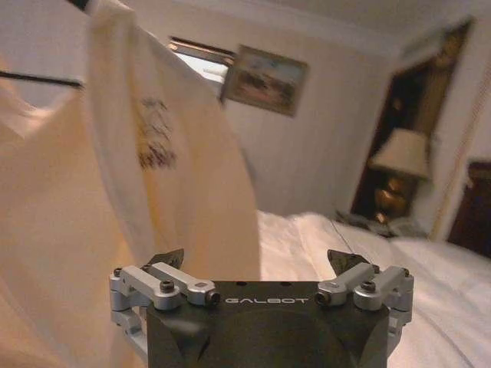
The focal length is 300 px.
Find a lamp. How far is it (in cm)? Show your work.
Position in the image: (401, 157)
Edge pixels: (396, 128), (401, 214)
Size in pixels = √((401 − 396)² + (214 − 128)²) = 86 px
Actual size ≈ 68.7 cm
Distance = focal length × actual size / size in pixels = 300 × 68.7 / 86 = 239.7 cm
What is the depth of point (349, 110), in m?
3.550
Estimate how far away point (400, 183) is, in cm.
230.8
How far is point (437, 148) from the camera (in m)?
2.293
